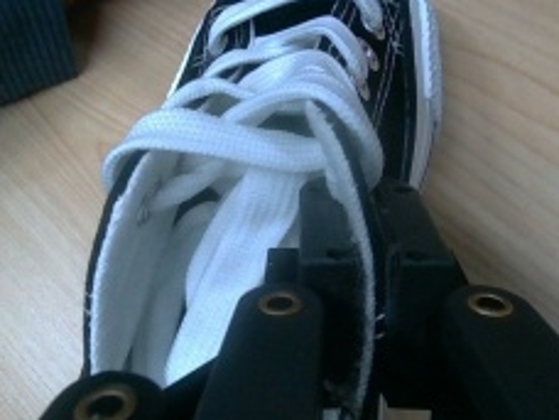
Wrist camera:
The surface at (319,205) vs the surface at (513,212), which is nearer the lens? Answer: The surface at (319,205)
How much distance separates the camera from the surface at (165,320)? Answer: 13.3 centimeters
Determine whether the surface at (192,15) or the surface at (263,413) is closer to the camera. Answer: The surface at (263,413)
Can you measure the surface at (319,205) to the surface at (513,212)? Answer: 11.8 centimeters
What's the distance from my viewpoint to the surface at (489,67)? Answer: 20.8 centimeters
